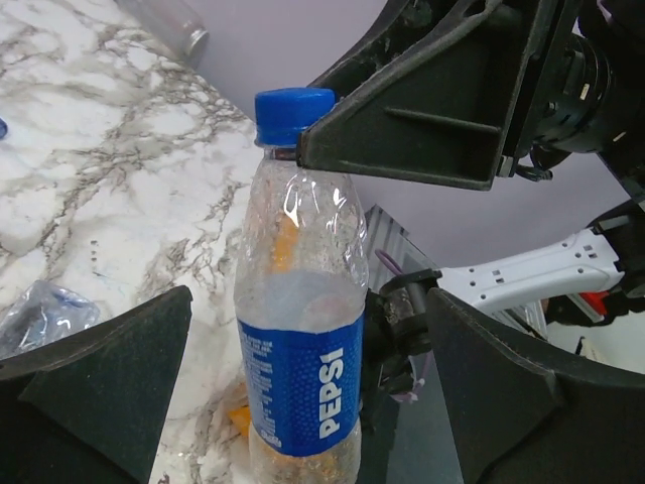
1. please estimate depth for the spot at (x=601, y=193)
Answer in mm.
629 millimeters
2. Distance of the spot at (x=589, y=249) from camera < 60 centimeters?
yep
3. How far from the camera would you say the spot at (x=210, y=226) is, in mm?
495 millimeters
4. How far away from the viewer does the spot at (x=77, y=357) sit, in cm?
8 centimeters
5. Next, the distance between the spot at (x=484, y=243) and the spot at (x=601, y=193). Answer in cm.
20 centimeters
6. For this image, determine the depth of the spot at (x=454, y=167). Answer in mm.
163 millimeters
